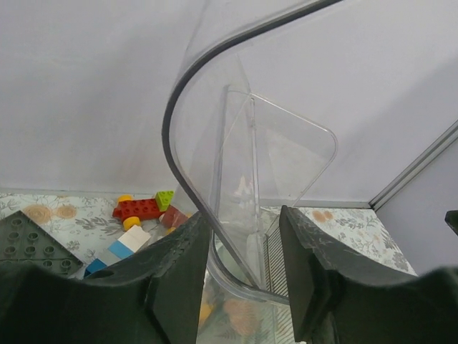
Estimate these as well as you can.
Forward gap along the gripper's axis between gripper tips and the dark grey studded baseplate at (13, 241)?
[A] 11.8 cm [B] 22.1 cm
[A] 11.8 cm
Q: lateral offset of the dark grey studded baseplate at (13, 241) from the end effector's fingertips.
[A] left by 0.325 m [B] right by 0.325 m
[A] left by 0.325 m
